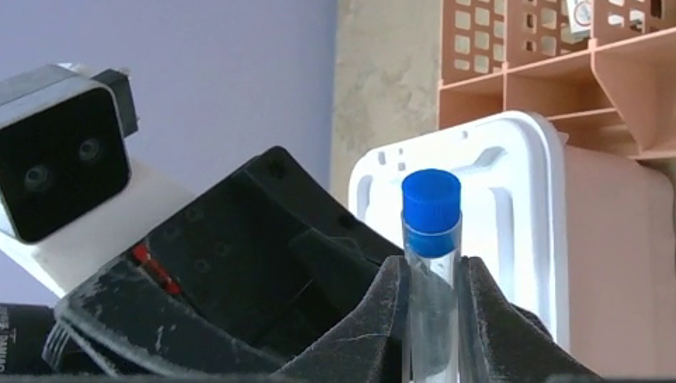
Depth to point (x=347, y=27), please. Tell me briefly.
Looking through the camera, point (x=347, y=27) is about 85.8 centimetres away.
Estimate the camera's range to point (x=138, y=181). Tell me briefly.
Along the camera's viewing axis, point (x=138, y=181) is 22.5 centimetres out.
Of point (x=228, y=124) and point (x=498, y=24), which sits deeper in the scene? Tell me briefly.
Between point (x=228, y=124) and point (x=498, y=24), the object deeper in the scene is point (x=228, y=124).
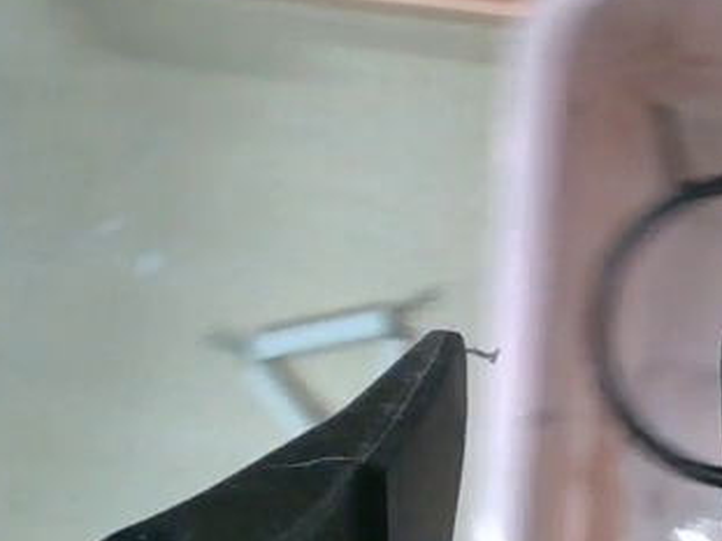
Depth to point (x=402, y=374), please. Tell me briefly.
Looking through the camera, point (x=402, y=374) is about 12.2 centimetres away.
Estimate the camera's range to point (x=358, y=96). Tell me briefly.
Along the camera's viewing axis, point (x=358, y=96) is 39.7 centimetres out.
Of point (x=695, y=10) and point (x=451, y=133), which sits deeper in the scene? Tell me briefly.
Between point (x=695, y=10) and point (x=451, y=133), the object deeper in the scene is point (x=451, y=133).
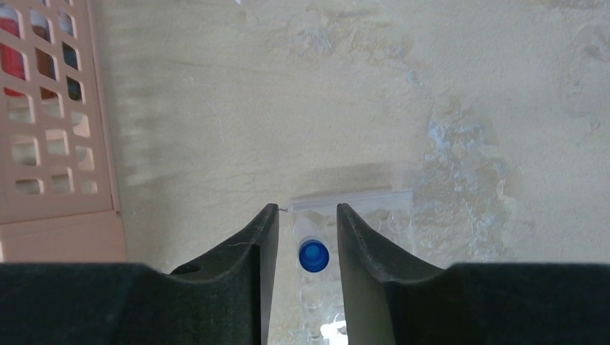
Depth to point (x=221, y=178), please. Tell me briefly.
Looking through the camera, point (x=221, y=178) is about 21.3 centimetres away.
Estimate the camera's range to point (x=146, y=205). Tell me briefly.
Along the camera's viewing axis, point (x=146, y=205) is 20.8 centimetres out.
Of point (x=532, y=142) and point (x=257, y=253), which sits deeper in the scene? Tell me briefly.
Between point (x=532, y=142) and point (x=257, y=253), the object deeper in the scene is point (x=532, y=142).
